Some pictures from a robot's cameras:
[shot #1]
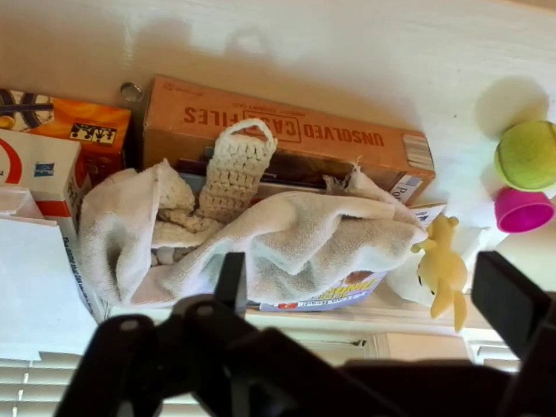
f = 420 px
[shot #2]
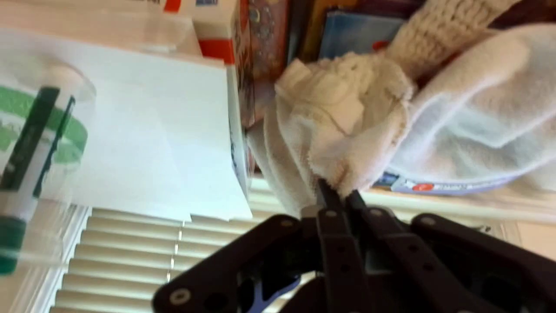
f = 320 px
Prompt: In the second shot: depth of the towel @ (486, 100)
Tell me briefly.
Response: The depth is 191 mm.

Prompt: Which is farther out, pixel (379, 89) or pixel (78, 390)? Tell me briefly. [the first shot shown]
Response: That would be pixel (379, 89).

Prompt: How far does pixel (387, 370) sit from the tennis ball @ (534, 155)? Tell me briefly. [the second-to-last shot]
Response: Best guess: 336 mm.

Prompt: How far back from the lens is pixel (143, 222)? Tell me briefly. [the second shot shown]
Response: It's roughly 451 mm from the lens.

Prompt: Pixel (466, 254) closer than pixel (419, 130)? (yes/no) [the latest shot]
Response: yes

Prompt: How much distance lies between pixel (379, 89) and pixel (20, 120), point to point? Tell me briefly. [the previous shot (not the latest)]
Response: Best guess: 283 mm.

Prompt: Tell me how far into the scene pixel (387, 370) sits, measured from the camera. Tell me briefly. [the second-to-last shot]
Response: That's 93 mm.

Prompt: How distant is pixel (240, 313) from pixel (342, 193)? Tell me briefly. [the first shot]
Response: About 227 mm, straight-line.

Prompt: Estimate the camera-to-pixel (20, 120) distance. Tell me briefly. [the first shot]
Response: That's 327 mm.

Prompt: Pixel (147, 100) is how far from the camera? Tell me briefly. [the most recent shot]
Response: Approximately 208 mm.

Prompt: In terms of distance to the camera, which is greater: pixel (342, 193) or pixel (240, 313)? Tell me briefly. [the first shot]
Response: Pixel (342, 193) is more distant.

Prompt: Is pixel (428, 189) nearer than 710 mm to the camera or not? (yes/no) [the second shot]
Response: yes

